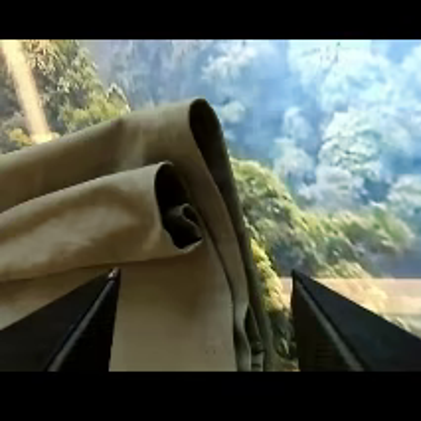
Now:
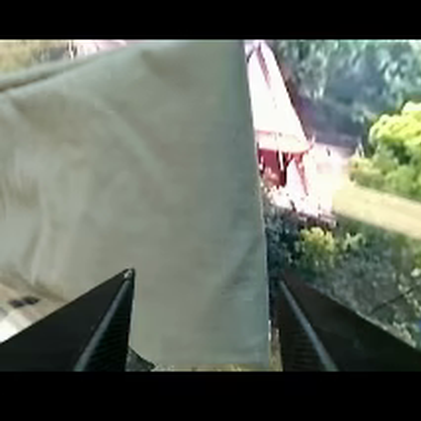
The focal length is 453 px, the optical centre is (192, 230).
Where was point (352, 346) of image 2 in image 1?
on the gripper
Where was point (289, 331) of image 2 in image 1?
on the gripper
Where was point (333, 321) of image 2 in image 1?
on the gripper
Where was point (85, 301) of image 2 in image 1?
on the gripper
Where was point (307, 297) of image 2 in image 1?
on the gripper
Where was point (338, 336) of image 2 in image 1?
on the gripper
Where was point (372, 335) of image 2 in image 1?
on the gripper
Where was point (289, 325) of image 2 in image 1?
on the gripper
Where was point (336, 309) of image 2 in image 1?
on the gripper
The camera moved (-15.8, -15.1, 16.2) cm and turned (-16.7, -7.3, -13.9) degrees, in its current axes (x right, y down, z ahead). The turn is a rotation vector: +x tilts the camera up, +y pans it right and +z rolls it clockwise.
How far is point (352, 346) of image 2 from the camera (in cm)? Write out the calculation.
Match in image 1: it moves with the camera, so can't triangulate
Depth ≈ 10.8 cm
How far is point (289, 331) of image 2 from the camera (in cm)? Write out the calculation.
Match in image 1: it moves with the camera, so can't triangulate
Depth ≈ 14.8 cm
